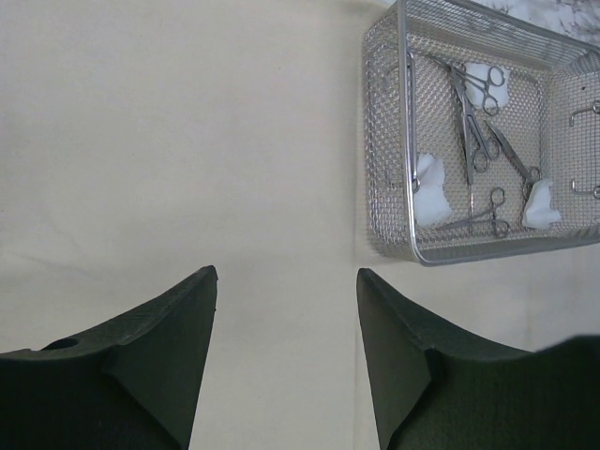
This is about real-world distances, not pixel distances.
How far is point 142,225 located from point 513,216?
17.79 inches

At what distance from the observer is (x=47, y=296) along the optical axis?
24.9 cm

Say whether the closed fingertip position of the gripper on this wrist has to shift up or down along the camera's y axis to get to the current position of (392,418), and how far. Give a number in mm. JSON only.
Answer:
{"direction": "down", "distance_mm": 29}

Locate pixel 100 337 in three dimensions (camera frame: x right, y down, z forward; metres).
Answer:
(-0.044, 0.024, 0.079)

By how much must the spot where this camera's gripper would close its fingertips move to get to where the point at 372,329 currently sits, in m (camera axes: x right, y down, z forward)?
(0.029, 0.013, -0.033)

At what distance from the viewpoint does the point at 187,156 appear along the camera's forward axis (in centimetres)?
29.1

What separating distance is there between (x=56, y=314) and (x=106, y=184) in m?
0.10

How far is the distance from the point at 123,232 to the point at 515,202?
47.0 centimetres

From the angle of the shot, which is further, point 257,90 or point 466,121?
point 466,121

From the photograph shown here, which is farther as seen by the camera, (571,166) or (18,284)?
(571,166)

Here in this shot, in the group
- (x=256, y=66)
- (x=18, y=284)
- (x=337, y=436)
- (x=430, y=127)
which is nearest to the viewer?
(x=18, y=284)

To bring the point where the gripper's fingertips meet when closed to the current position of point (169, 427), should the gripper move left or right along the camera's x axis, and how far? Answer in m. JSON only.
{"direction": "left", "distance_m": 0.029}

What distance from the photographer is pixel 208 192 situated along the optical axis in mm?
300

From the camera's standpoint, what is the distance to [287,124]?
33.1 cm

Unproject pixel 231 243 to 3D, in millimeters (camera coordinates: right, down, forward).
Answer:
(-61, 12, 310)

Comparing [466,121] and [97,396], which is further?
[466,121]

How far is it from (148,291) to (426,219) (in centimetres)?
28.6

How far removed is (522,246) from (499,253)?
0.06 meters

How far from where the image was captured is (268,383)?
0.33 meters

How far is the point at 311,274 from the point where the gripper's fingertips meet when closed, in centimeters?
19.9

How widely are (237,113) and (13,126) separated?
0.15m

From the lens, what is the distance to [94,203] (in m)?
0.26

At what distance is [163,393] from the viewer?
92mm

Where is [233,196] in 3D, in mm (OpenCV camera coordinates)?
(-58, -28, 310)

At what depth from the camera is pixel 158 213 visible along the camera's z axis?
282 mm

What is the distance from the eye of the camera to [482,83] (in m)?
0.44

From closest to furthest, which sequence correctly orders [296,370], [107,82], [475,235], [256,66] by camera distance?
[107,82] < [256,66] < [296,370] < [475,235]
